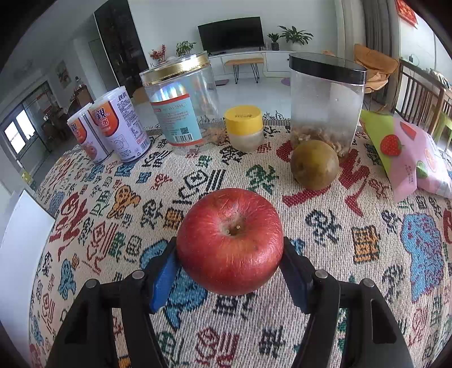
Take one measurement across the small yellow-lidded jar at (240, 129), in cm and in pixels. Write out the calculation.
True size: about 4.4 cm
Edge pixels: (226, 131), (263, 127)
Size in the image = sqrt((263 - 226)^2 + (131 - 127)^2) = 37 px
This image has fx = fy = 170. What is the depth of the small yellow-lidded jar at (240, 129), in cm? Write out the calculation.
Distance from the camera = focal length * true size / size in the image = 170 * 4.4 / 37 = 20.2 cm
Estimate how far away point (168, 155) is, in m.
0.237
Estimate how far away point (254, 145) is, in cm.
20.6
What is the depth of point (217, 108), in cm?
20.7
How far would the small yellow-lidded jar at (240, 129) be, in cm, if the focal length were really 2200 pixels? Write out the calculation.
Distance from the camera = focal length * true size / size in the image = 2200 * 4.4 / 37 = 261.6 cm
